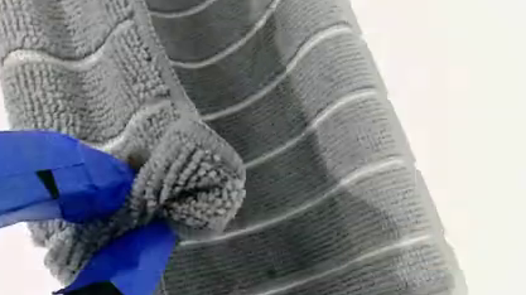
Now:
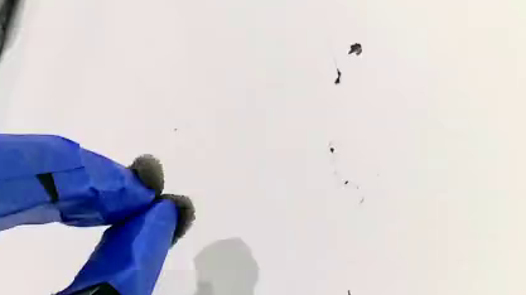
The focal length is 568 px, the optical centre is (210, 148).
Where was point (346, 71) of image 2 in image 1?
out of view
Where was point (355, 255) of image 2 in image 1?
out of view
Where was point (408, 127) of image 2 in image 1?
out of view
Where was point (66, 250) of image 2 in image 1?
[476, 127]
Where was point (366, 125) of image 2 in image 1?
out of view
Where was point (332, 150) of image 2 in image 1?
out of view
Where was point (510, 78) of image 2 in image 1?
out of view
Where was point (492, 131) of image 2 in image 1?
out of view
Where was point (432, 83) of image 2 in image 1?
out of view
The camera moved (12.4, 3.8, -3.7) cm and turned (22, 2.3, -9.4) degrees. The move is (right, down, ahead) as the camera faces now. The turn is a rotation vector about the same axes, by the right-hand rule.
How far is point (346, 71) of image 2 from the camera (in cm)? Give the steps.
Match in image 1: out of view, so can't triangulate
Depth: about 15.9 cm
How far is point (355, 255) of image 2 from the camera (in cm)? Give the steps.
Match in image 1: out of view, so can't triangulate
Depth: about 13.9 cm
